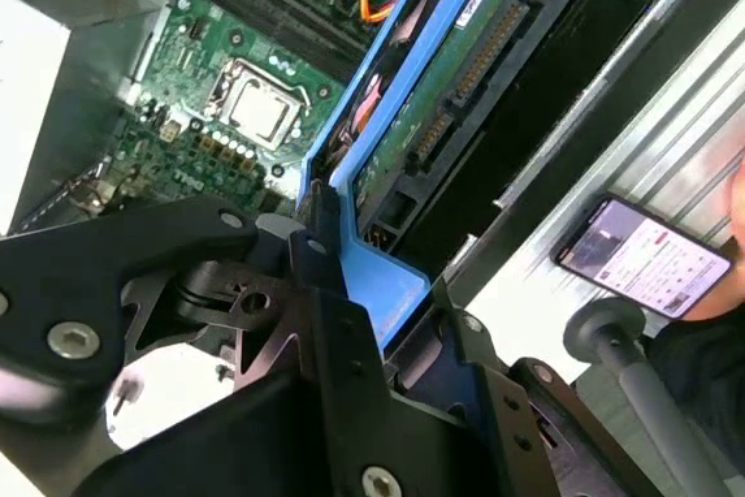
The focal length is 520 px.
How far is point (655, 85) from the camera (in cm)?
24.4
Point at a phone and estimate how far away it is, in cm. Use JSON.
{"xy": [622, 247], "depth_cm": 46.9}
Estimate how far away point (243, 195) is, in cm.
44.4
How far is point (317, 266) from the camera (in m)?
0.116
